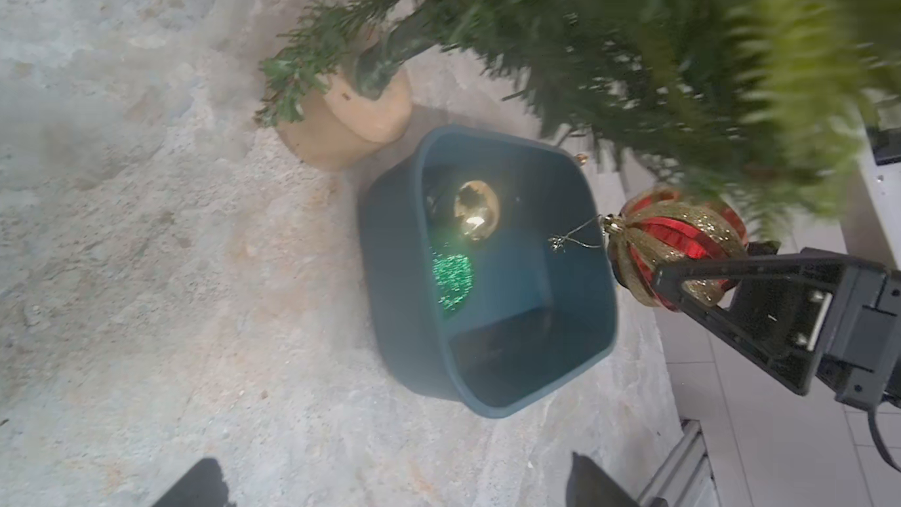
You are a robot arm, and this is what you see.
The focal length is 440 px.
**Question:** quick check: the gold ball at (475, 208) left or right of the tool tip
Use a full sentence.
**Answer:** Aligning the TCP with the gold ball at (475, 208) requires a shift to the right.

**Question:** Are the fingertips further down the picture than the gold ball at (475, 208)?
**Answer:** Yes.

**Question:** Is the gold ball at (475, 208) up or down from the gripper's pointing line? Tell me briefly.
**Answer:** It's down in the gripper's frame.

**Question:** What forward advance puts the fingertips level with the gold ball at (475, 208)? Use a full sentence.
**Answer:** Measured along the approach axis, the fingertips are short of the gold ball at (475, 208) by 8.1in.

